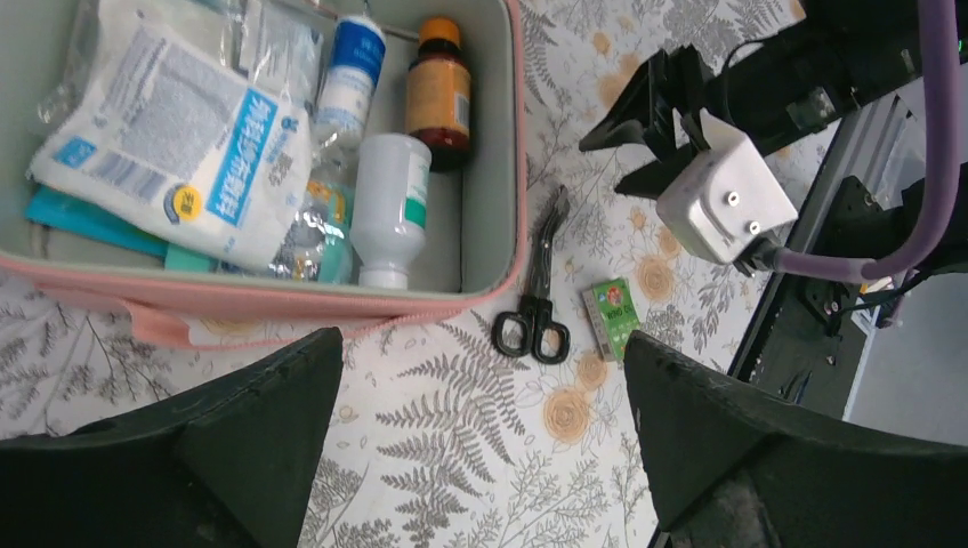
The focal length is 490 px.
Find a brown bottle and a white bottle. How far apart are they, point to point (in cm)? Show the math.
Brown bottle: pixel (438, 91), depth: about 32.2 cm
White bottle: pixel (390, 206), depth: about 29.0 cm
Offset across the image: about 8.4 cm
Depth offset = 32.2 - 29.0 = 3.2 cm
Straight-line distance = sqrt(offset across the image^2 + depth offset^2) = sqrt(8.4^2 + 3.2^2) = 9.0 cm
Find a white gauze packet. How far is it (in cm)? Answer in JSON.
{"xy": [171, 148], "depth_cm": 24.3}
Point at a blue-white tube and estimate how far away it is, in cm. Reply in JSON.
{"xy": [352, 69], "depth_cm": 31.0}
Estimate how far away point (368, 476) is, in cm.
30.0
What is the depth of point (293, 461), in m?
0.11
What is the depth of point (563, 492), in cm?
35.1
